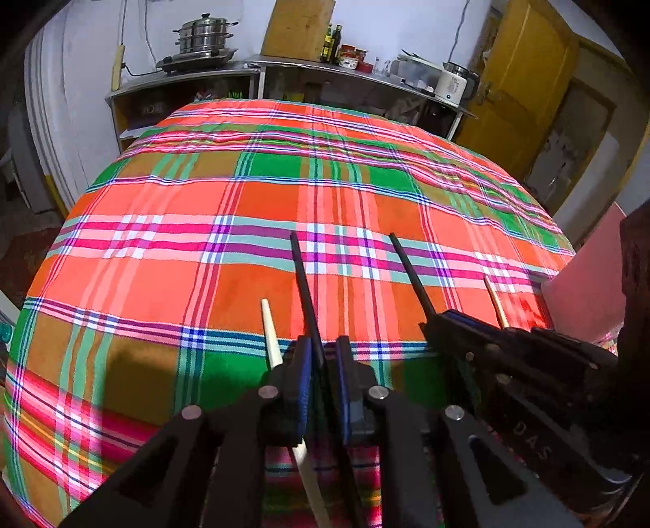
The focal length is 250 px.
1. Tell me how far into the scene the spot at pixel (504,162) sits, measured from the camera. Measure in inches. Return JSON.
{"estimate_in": 51.1}
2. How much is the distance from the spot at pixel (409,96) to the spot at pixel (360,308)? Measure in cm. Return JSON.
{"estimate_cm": 155.8}
